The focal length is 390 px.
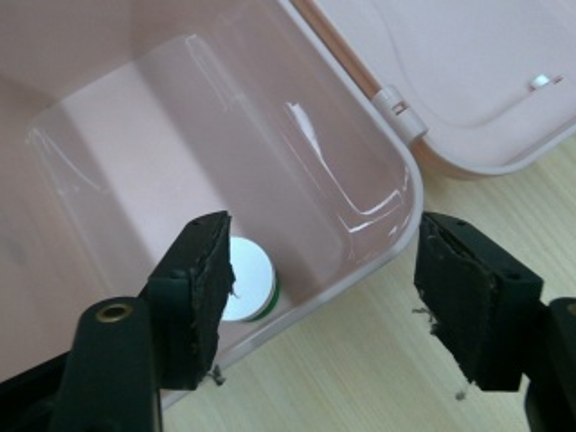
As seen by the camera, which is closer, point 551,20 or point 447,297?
point 447,297

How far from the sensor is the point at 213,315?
0.264 feet

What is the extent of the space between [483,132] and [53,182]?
0.257 meters

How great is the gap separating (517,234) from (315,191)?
0.427 ft

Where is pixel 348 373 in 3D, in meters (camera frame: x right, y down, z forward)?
(0.035, 0.092, 0.229)

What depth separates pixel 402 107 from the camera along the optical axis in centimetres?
12.8

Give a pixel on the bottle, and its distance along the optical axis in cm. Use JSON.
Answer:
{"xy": [252, 281], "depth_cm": 18.6}

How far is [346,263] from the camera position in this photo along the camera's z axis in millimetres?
242

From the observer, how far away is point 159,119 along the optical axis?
270mm

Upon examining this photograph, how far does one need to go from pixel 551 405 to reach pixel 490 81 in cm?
15.1

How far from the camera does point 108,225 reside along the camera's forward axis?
0.253 metres

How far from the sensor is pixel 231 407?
0.738 feet

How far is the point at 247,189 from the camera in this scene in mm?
256

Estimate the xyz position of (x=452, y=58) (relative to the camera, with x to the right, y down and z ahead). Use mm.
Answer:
(74, -71, 175)

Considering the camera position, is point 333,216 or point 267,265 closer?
point 267,265

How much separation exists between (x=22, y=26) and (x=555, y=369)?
270mm

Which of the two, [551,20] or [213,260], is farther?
[551,20]

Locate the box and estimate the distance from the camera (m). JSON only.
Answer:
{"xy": [90, 180], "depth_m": 0.260}

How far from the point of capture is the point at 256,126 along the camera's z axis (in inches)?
10.49
